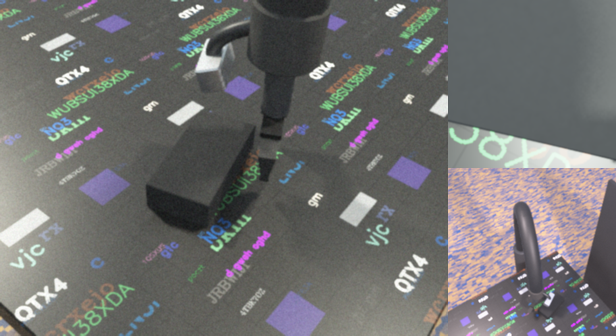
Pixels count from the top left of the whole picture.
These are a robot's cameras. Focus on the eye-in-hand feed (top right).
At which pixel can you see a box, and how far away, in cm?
(506,21), 6.9 cm

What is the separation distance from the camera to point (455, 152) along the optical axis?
0.108 m

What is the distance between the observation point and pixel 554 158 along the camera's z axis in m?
0.110

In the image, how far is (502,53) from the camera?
0.233ft

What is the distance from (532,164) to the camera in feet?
0.362

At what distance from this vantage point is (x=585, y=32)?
0.071 meters
